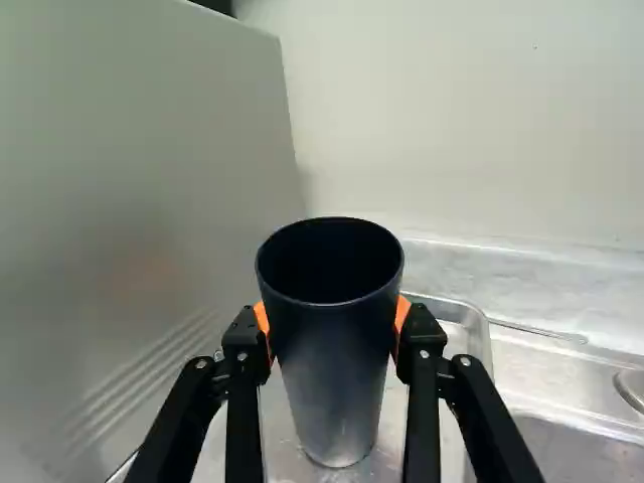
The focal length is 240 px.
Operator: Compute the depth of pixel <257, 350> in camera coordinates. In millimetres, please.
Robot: 122 millimetres from the camera.
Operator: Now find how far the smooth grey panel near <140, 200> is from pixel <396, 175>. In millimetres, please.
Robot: It's about 278 millimetres.
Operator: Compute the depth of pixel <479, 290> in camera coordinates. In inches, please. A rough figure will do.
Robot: Roughly 12 inches.
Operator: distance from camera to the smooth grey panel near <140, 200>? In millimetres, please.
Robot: 157 millimetres.
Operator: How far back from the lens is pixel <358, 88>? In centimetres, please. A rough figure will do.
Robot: Somewhere near 30 centimetres.
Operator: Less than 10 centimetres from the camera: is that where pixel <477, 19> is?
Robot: no
